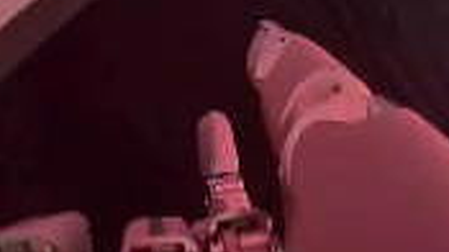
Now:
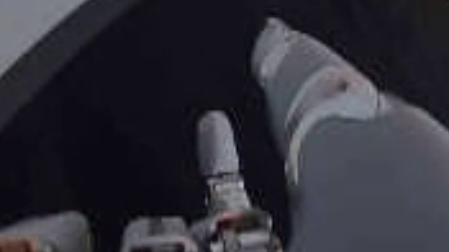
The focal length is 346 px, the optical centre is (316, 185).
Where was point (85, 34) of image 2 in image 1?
[52, 24]
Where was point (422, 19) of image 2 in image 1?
[407, 17]
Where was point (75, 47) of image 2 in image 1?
[42, 37]
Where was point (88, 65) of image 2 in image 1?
[55, 55]
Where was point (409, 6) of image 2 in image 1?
[394, 5]
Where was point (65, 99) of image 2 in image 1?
[30, 89]
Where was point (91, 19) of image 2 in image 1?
[58, 8]
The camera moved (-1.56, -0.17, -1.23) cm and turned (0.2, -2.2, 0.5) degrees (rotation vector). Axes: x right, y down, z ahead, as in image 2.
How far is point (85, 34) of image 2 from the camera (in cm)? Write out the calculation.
Match in image 1: (52, 24)
Lens distortion: too large to triangulate
Estimated depth ≈ 26.2 cm
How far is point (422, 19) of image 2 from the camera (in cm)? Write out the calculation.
Match in image 1: (407, 17)
Lens distortion: too large to triangulate
Estimated depth ≈ 119.2 cm
